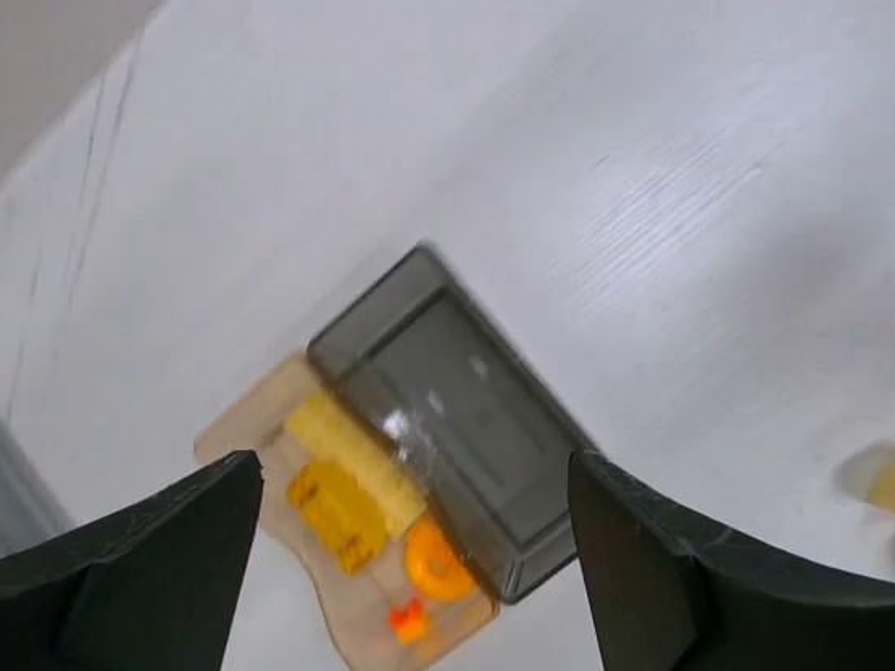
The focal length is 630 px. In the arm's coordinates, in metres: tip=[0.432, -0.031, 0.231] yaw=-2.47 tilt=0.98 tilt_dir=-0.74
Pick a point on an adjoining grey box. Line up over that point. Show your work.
Adjoining grey box: at (413, 350)
Going straight down, the gripper lands at: (511, 450)
Gap right in the picture: about -0.055 m
Gap up in the picture: about 0.058 m
Picture right, in the arm's axes = (cos(yaw), sin(yaw)) = (cos(-2.47), sin(-2.47)) = (-0.783, -0.622)
Picture up, in the arm's axes = (-sin(yaw), cos(yaw)) = (0.622, -0.783)
Move = gap right * picture right + gap up * picture up = -0.055 * (-0.783, -0.622) + 0.058 * (0.622, -0.783) = (0.079, -0.011) m
Goal = tip + move = (0.432, -0.031) + (0.079, -0.011) = (0.511, -0.042) m
Distance to move = sqrt(0.079^2 + (-0.011)^2) = 0.080 m
Lined up before the move (within 0.02 m)? 0.080 >= 0.02, so no
